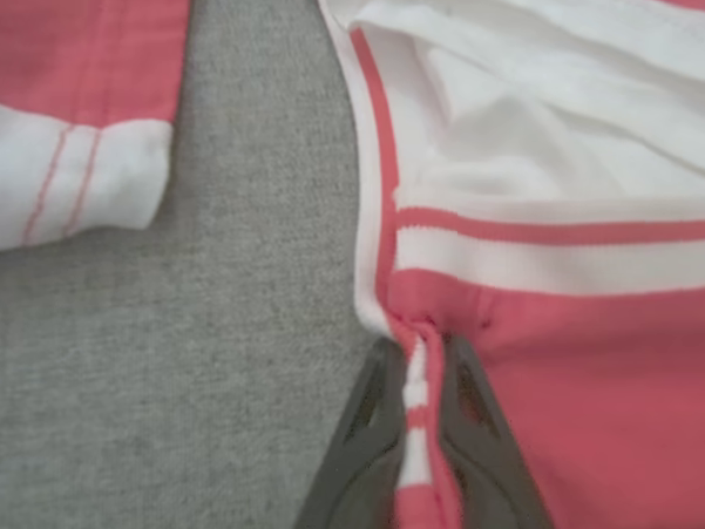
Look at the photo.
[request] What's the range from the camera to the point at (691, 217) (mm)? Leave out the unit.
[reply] 104
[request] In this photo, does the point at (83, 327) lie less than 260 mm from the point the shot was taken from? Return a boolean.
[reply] True
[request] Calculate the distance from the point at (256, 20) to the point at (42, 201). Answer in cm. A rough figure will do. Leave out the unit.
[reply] 7
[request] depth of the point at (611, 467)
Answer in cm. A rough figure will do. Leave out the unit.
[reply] 9
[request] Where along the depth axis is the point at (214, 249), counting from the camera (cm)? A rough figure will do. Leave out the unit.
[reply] 11
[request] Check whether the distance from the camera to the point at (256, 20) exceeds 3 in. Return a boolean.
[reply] True
